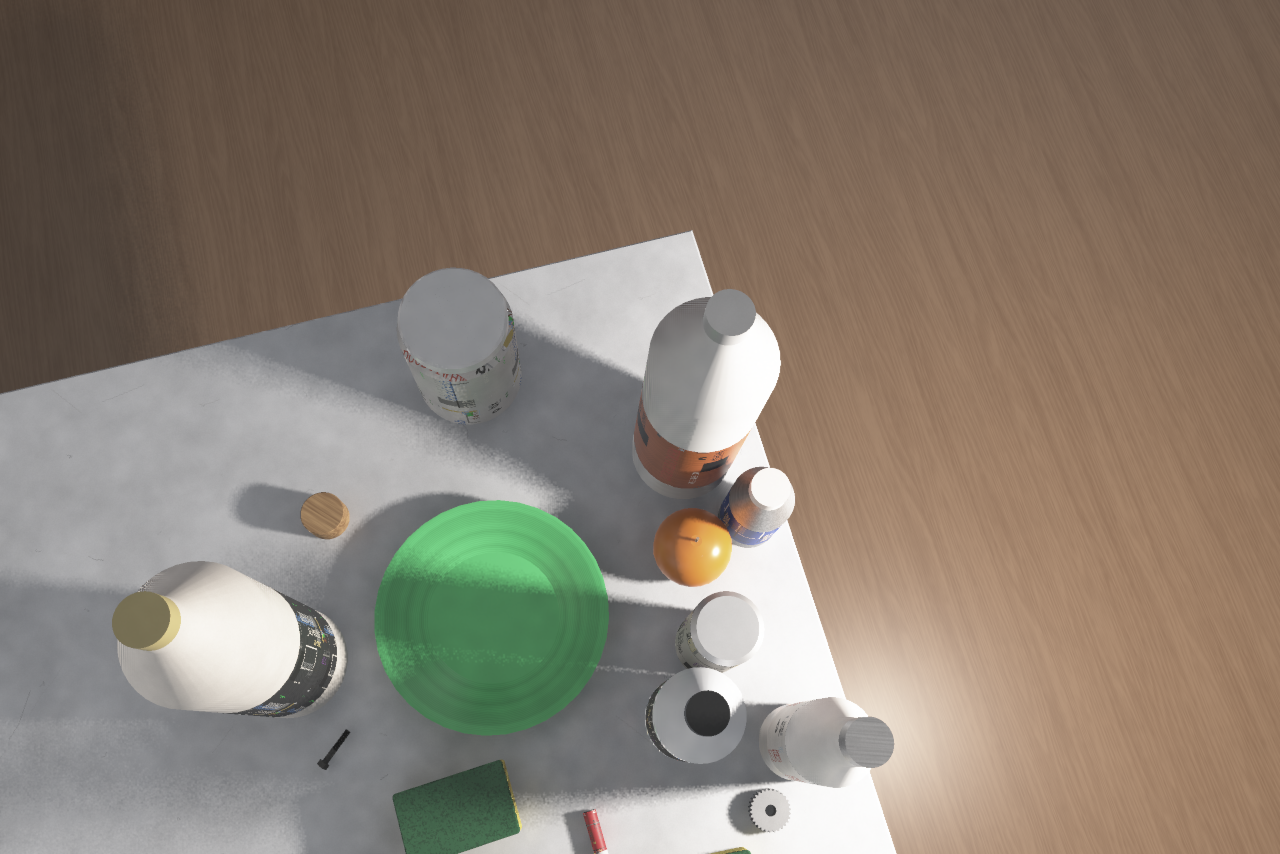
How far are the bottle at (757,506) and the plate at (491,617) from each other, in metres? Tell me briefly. roughly 0.24 metres
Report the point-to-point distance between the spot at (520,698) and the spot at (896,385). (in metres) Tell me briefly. Estimated: 0.96 metres.
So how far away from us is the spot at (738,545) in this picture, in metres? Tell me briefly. Maybe 0.90 metres.
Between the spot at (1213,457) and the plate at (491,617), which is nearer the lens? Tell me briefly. The closer one is the plate at (491,617).
